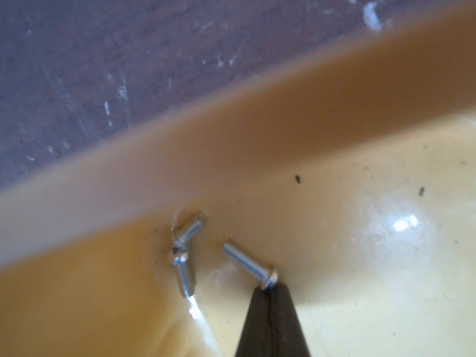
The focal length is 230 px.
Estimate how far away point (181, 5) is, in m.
0.073
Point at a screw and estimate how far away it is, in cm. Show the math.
Position in the image: (263, 273)
Edges: (230, 240), (275, 284)
Apparent span = √((275 − 230)² + (284 − 240)²) = 63 px
Real span ≈ 2.4 cm
Distance from the camera = focal length × real span ÷ apparent span = 230 × 2.4 ÷ 63 = 8.8 cm
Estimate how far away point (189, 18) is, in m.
0.073
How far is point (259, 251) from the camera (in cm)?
9.2
